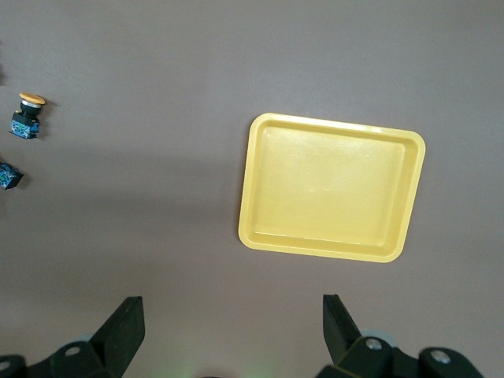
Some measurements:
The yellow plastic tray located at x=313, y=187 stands 2.5 centimetres high.
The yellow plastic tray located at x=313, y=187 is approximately 33.1 centimetres in width.
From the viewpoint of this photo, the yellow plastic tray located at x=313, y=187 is 60.7 centimetres away.
